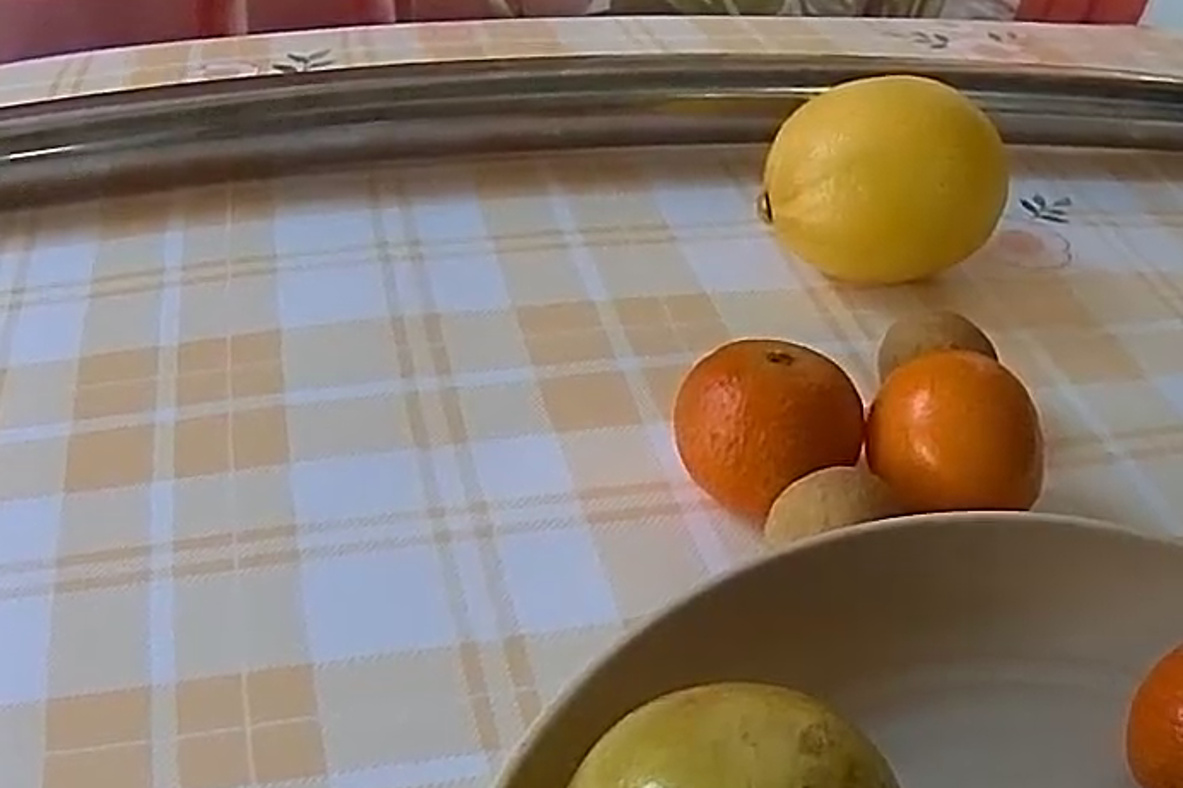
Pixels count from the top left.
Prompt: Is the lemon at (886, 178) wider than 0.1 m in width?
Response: Nope

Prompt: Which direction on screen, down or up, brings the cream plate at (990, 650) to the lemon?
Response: Up

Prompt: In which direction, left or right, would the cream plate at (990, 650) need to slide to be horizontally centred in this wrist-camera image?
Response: Left

